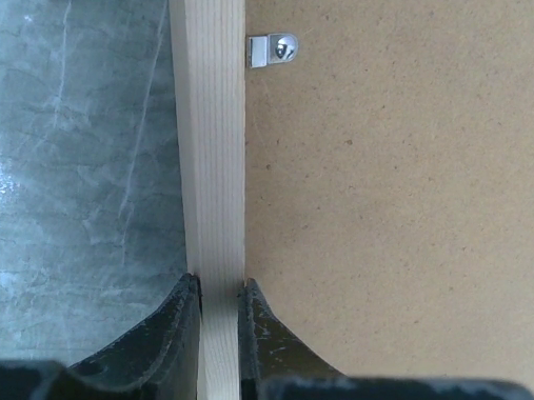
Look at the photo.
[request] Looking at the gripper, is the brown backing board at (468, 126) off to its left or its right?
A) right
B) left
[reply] A) right
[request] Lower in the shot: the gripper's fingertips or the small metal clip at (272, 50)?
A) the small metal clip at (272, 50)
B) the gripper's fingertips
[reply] B) the gripper's fingertips
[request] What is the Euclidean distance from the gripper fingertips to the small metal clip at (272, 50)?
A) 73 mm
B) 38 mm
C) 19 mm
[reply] A) 73 mm
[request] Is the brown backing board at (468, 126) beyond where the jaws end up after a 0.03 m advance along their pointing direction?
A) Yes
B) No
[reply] A) Yes
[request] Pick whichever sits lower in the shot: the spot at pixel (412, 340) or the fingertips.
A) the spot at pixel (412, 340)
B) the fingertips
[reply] A) the spot at pixel (412, 340)
